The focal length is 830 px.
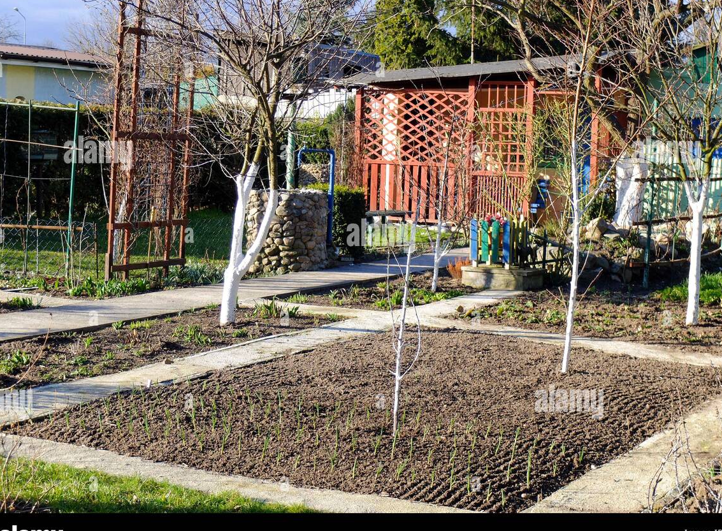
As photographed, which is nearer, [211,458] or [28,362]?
[211,458]

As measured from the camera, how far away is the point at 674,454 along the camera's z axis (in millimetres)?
5118

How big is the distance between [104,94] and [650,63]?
11639mm

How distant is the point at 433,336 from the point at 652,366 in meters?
2.20

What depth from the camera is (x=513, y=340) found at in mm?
8604

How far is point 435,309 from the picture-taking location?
1019 centimetres

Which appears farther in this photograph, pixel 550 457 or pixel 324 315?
pixel 324 315

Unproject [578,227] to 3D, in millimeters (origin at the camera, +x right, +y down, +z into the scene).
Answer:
(1863, -328, 7054)

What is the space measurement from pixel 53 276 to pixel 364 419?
6790 millimetres

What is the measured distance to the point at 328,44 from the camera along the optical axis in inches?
378

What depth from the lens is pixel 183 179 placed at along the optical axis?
12.1 m

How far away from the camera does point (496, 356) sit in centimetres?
776

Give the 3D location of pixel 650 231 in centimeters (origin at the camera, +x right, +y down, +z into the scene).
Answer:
(408, -48, 1158)

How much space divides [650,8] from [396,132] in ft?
27.1

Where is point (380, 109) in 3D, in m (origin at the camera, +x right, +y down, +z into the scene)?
(0.47, -3.79, 20.18)

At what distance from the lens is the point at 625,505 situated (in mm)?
4470

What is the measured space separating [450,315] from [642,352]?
236cm

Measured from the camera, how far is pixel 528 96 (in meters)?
17.5

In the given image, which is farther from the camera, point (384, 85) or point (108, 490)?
point (384, 85)

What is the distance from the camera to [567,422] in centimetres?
588

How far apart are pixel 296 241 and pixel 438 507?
8.61m
